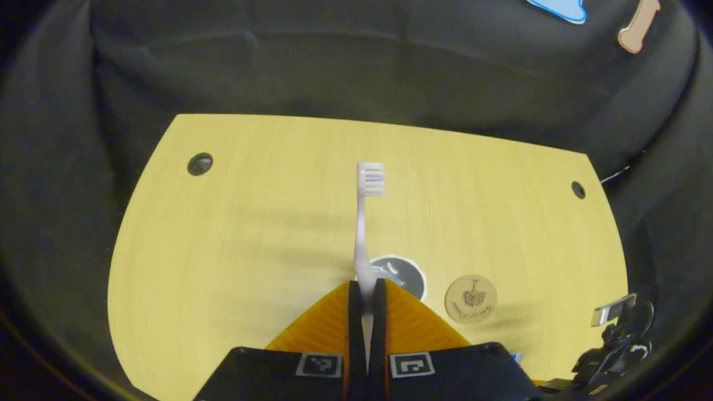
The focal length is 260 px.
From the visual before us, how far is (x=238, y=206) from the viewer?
396mm

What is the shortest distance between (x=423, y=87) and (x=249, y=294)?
55.3 centimetres

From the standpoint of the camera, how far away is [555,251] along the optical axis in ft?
1.331

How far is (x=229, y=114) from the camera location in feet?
1.637

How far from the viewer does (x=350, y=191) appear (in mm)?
440

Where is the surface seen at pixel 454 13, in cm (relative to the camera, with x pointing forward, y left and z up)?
(32.3, -18.8, 39.4)

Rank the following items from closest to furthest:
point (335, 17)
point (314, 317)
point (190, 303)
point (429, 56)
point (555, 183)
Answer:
point (314, 317), point (190, 303), point (335, 17), point (429, 56), point (555, 183)

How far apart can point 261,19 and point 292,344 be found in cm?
56.0

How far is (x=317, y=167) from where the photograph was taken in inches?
17.97

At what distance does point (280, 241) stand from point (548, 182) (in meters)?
0.620

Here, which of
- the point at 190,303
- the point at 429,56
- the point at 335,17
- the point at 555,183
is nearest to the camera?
the point at 190,303

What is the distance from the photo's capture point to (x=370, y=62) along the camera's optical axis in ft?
1.445

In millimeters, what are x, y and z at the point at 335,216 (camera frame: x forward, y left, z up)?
(412, 34, -31)

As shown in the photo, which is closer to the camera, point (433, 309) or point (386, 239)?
point (433, 309)

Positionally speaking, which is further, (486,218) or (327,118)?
(327,118)

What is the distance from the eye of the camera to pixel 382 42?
0.399m

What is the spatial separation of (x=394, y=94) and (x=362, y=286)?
0.489m

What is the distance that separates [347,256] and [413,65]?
43.4 centimetres

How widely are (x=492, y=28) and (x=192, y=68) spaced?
0.687 metres

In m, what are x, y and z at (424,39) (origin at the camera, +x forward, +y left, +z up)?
(0.385, -0.133, 0.352)

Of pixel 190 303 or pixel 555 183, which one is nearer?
pixel 190 303

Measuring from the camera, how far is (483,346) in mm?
70

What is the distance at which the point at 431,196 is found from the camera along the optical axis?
45.3cm
